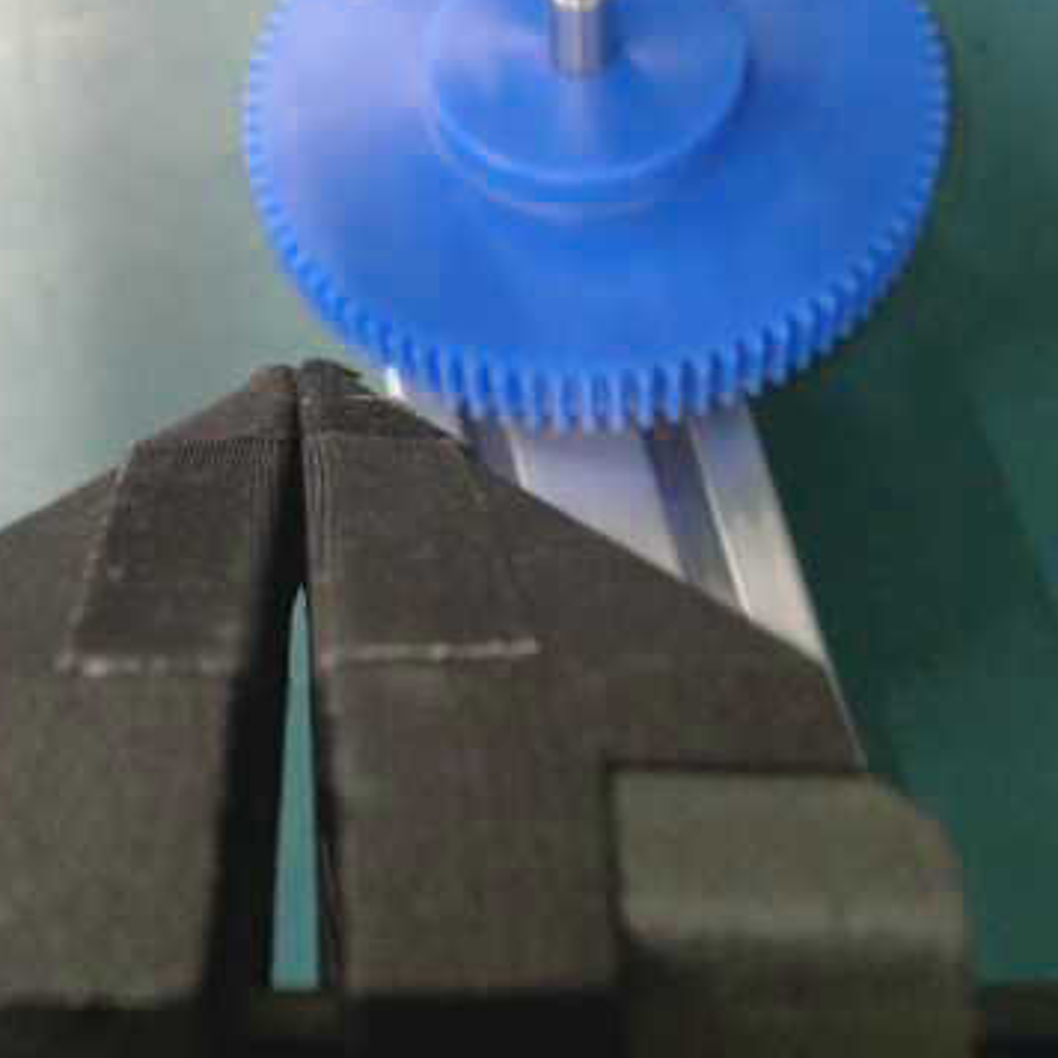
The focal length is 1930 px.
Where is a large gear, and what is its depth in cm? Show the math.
Location: (625, 248)
Edges: (266, 227), (937, 44)
Apparent size = √((937 - 266)² + (227 - 44)²) = 696 px
Real size ≈ 11.6 cm
Distance from the camera = focal length · real size / apparent size = 1930 · 11.6 / 696 = 32.2 cm
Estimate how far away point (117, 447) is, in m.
0.37
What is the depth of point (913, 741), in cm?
31.4
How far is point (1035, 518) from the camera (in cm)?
33.0
